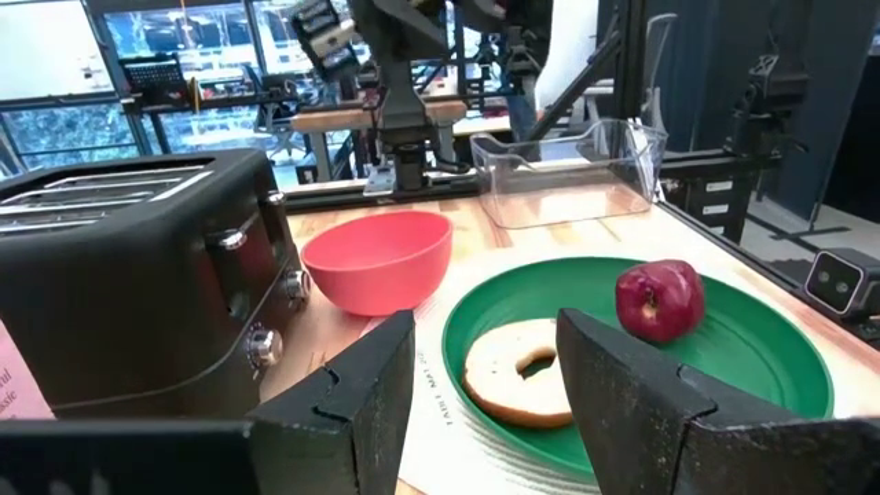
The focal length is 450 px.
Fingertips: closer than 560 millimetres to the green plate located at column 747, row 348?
Yes

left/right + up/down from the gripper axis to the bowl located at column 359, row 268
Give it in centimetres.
Left 8.4 centimetres; down 9.0 centimetres

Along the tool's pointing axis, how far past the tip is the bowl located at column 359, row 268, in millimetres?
262 millimetres

